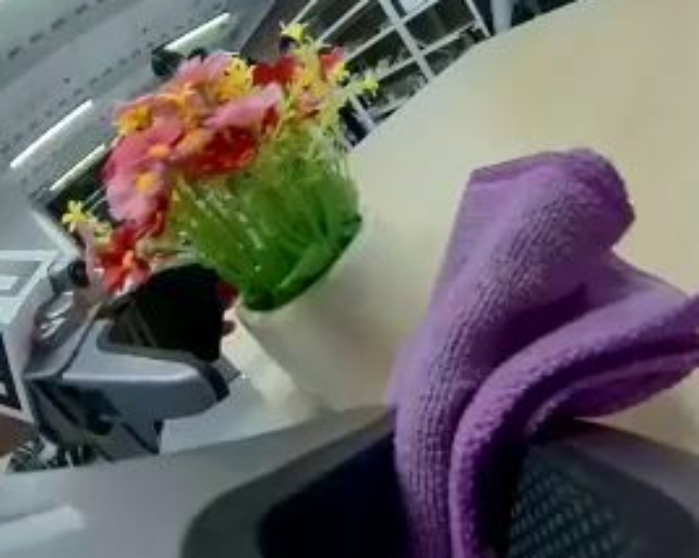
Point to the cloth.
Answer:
(538, 308)

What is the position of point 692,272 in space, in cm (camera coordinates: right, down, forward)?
(17.2, 0.3, 15.4)

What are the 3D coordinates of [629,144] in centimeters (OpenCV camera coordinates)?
(22.5, -10.6, 25.4)

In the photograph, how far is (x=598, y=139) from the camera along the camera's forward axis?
28.9 centimetres

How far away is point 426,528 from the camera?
0.091 metres

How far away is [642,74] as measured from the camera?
307mm

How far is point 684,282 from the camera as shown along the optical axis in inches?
6.08

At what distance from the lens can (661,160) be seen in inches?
8.56

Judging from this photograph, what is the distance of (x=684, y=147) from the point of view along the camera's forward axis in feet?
0.677

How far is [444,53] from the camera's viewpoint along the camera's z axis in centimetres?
446.4

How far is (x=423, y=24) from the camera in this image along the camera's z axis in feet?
14.350
